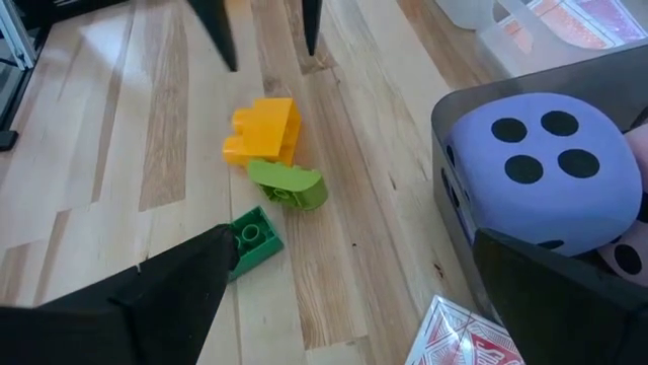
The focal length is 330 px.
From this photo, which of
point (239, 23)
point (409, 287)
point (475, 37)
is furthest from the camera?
point (239, 23)

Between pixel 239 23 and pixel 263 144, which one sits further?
pixel 239 23

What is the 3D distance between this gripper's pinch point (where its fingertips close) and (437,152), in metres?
0.121

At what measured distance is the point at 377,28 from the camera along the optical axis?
0.374 meters

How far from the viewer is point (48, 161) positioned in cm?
35.6

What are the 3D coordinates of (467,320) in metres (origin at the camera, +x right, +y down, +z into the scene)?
(0.084, 0.080, 0.194)

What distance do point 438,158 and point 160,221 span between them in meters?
0.237

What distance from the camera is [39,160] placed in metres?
0.359

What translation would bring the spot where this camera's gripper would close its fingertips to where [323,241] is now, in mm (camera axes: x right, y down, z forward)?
(-11, 25, 146)

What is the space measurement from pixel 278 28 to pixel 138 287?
0.404 m

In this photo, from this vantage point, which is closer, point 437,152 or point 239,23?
point 437,152

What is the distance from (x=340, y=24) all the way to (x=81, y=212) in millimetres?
340

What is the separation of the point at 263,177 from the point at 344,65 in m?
0.169

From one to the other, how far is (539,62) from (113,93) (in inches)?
17.41

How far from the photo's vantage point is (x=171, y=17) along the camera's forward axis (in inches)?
18.35

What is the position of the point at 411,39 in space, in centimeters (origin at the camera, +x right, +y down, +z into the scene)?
(9.4, -15.7, 35.5)

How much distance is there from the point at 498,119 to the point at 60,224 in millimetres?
376

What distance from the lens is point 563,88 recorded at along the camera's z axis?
206mm

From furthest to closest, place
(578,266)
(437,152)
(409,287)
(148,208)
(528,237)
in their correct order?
(148,208), (409,287), (437,152), (528,237), (578,266)

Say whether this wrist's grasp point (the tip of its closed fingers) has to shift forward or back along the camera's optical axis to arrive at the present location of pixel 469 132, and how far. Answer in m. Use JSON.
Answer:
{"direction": "forward", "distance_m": 0.076}

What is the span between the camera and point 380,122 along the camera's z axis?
30.5 cm

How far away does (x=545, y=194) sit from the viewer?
157 millimetres

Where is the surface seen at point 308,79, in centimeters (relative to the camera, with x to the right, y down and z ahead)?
(-1.7, -11.2, 35.1)

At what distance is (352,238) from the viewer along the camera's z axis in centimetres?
25.2

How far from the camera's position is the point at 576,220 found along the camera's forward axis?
15.3cm

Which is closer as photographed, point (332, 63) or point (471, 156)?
point (471, 156)

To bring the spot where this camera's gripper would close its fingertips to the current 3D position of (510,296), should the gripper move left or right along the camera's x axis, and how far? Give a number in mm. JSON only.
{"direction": "right", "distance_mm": 40}
